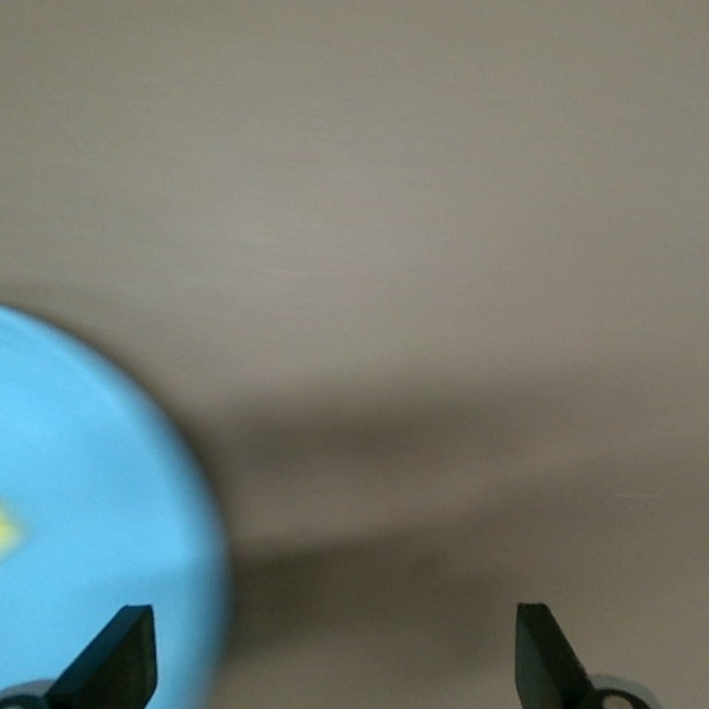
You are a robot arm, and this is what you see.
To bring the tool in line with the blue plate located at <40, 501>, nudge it left.
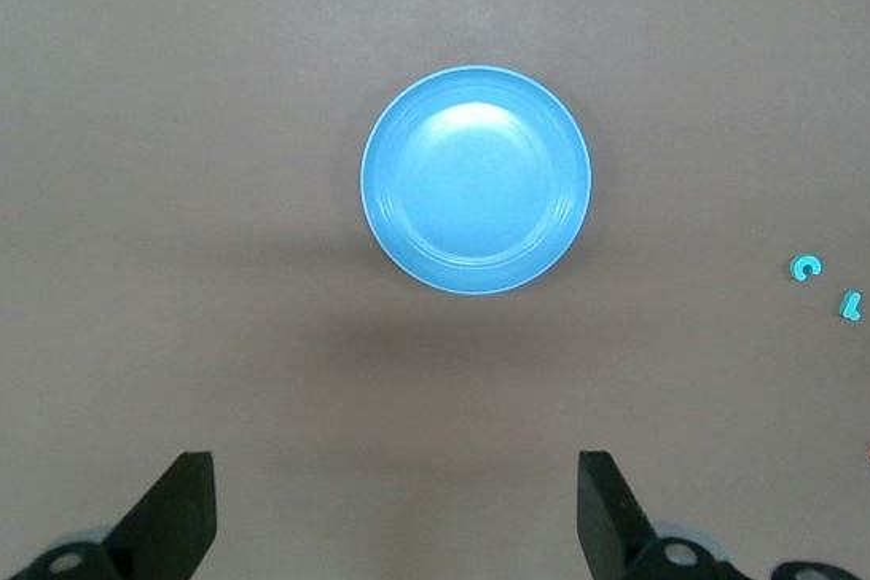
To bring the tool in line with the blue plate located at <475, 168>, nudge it right.
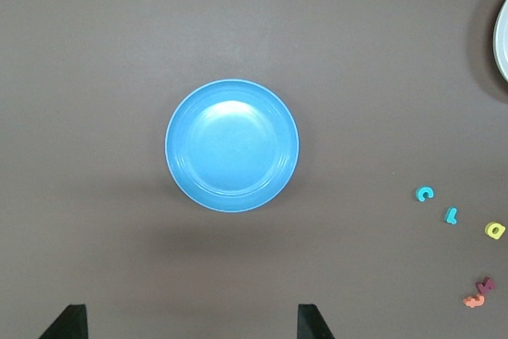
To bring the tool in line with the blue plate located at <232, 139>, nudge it right.
